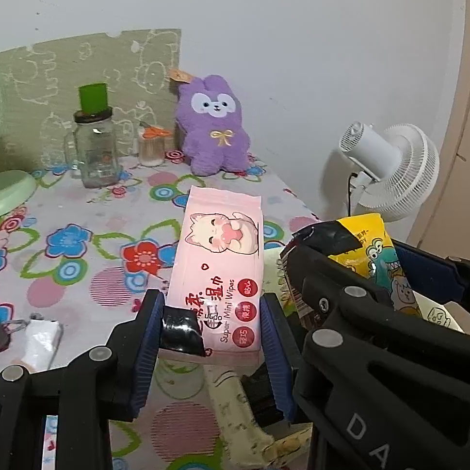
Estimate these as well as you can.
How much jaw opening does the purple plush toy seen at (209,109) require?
Approximately 11.6 cm.
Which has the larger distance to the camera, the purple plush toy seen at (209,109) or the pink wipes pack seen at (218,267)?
The purple plush toy.
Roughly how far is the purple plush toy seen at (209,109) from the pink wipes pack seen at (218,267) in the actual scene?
Approximately 48.7 cm.
